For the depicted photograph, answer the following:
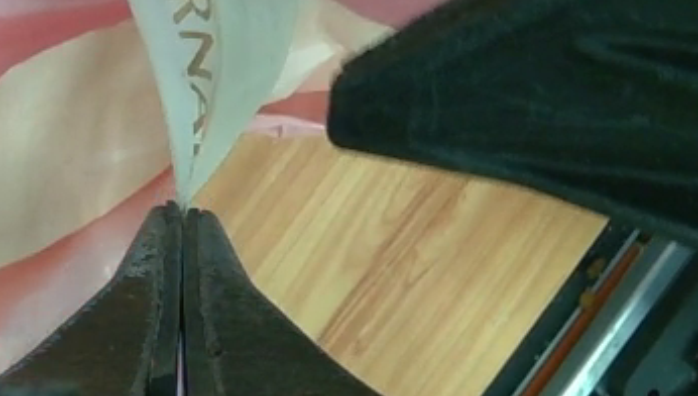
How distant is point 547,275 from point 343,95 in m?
0.234

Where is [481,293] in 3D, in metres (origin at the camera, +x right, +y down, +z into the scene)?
(0.045, 0.034, 0.329)

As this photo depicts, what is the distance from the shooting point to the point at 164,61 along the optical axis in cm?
14.2

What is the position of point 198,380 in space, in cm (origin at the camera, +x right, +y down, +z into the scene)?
(-1.4, 1.7, 8.1)

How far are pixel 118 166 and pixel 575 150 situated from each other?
0.089 metres

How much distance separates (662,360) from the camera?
0.365 meters

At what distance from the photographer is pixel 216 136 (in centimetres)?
14.5

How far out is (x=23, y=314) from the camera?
178 millimetres

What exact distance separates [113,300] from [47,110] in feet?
0.244

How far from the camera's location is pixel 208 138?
0.470 ft

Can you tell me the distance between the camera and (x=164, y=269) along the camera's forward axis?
112mm

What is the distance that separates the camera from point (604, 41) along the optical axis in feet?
0.363

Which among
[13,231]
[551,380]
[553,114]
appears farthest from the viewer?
[551,380]

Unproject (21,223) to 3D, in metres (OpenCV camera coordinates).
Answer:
(-0.065, 0.005, 0.166)

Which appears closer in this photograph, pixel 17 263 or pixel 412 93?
pixel 412 93

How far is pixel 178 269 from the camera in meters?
0.114

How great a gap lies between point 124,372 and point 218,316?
1.8 cm

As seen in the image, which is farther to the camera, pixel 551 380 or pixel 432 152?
pixel 551 380

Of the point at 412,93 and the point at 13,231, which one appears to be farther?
the point at 13,231

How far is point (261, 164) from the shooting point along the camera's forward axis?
282mm

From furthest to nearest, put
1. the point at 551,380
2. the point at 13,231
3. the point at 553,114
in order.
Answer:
the point at 551,380
the point at 13,231
the point at 553,114
